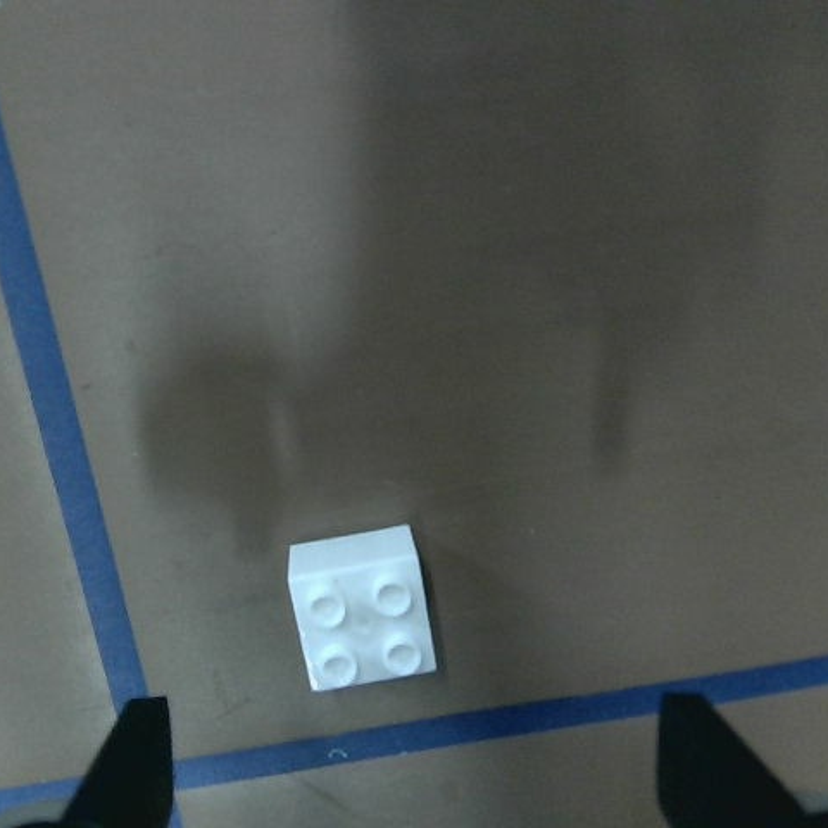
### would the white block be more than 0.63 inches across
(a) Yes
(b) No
a

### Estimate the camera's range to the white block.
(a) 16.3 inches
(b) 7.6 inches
b

